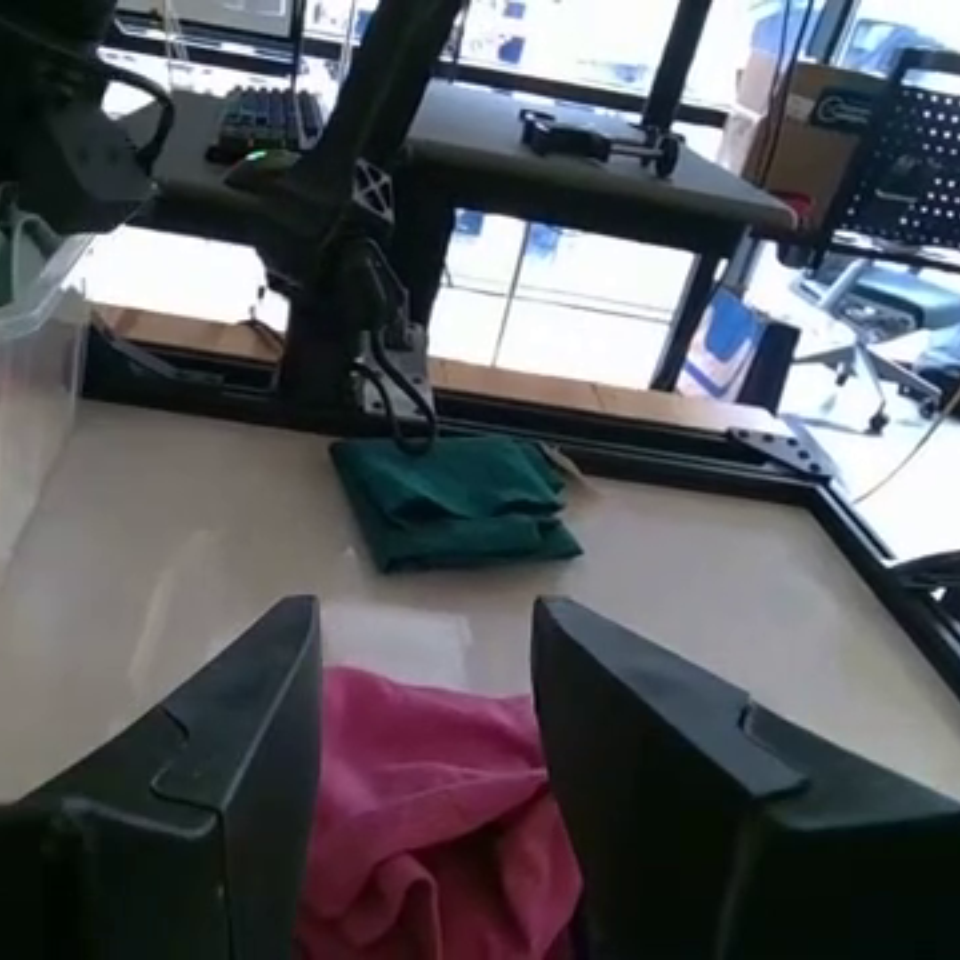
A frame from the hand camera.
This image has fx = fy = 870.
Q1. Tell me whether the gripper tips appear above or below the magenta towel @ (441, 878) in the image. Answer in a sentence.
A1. In the image, the gripper tips are above the magenta towel @ (441, 878).

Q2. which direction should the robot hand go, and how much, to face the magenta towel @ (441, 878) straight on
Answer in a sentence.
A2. Move the gripper 0.6 inches to the right and 5.5 inches down.

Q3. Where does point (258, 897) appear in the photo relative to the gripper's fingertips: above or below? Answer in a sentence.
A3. In the photo, point (258, 897) is below the gripper's fingertips.

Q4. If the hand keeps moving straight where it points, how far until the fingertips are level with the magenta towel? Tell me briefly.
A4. 3.8 inches more.

